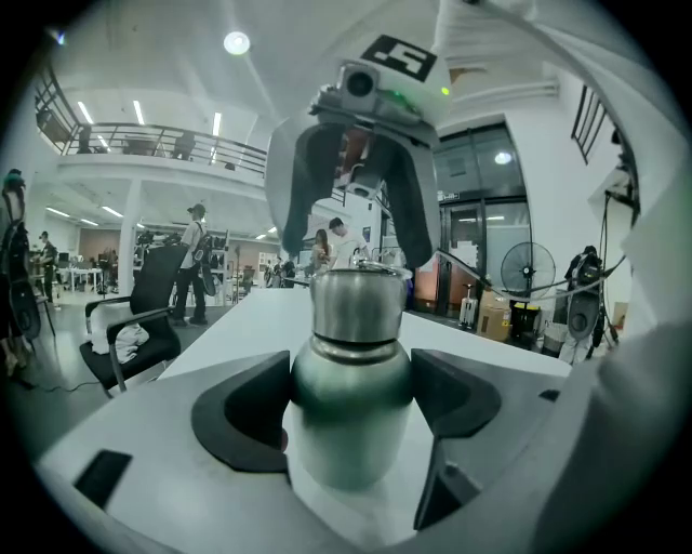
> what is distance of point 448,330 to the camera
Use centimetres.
Maybe 39.3 centimetres.
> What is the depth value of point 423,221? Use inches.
I'd estimate 3.4 inches.
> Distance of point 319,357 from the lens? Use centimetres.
Roughly 7.6 centimetres from the viewpoint.
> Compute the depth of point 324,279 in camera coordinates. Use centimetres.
Point 324,279 sits about 7.6 centimetres away.
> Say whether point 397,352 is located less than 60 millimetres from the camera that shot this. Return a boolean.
false
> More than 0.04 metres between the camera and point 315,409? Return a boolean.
true
